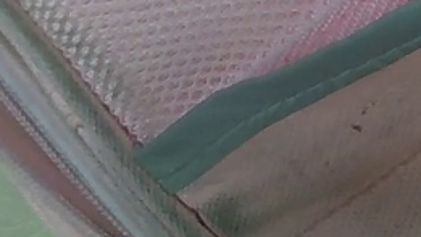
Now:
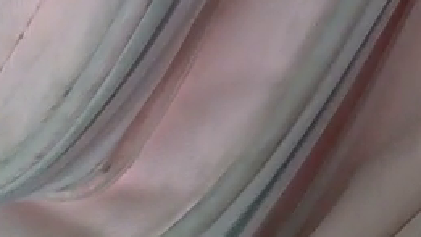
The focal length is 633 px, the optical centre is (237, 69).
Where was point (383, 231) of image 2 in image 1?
out of view
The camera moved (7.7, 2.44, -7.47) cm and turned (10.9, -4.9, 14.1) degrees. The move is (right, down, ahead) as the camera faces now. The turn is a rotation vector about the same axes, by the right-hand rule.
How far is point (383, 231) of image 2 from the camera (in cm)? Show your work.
Same point in image 1: out of view, so can't triangulate
Estimated depth: about 13.9 cm
